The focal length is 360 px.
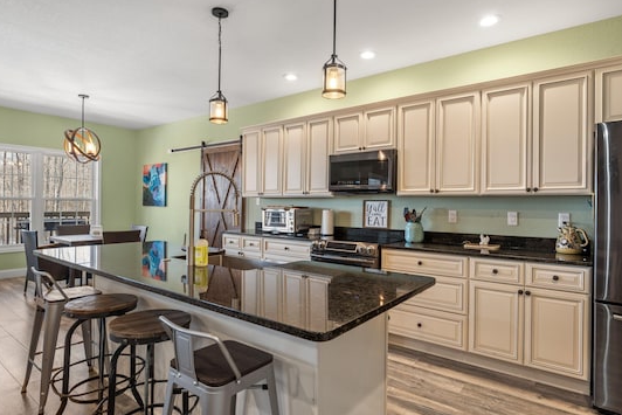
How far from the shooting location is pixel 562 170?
8.69ft

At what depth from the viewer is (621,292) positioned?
2133 millimetres

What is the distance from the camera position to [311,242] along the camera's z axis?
12.6ft

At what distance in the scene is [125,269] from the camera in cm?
208

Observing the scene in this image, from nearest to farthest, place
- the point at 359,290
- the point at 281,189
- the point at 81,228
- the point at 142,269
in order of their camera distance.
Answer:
the point at 359,290, the point at 142,269, the point at 281,189, the point at 81,228

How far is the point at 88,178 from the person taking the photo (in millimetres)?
6895

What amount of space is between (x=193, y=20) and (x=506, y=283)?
10.5 ft

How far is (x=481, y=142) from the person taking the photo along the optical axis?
302 centimetres

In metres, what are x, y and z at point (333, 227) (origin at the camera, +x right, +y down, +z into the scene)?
(0.28, 0.23, 4.35)

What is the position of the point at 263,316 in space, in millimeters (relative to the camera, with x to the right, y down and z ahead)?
(-160, 369, 1252)

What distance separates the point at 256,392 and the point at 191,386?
1.22 ft

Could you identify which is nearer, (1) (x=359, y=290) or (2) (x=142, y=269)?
(1) (x=359, y=290)

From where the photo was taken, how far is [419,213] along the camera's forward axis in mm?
3673

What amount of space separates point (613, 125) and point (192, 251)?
2691 millimetres

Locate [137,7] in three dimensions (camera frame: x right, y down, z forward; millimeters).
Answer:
(-1315, -1519, 2746)

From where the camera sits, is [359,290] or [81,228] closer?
[359,290]

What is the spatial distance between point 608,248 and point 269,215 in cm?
339

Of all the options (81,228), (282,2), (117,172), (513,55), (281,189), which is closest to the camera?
(282,2)

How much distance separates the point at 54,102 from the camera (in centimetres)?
543

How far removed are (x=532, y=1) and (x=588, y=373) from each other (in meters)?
2.57

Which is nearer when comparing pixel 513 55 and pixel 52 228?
pixel 513 55

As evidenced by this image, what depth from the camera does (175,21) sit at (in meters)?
2.95

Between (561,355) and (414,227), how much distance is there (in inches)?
59.6
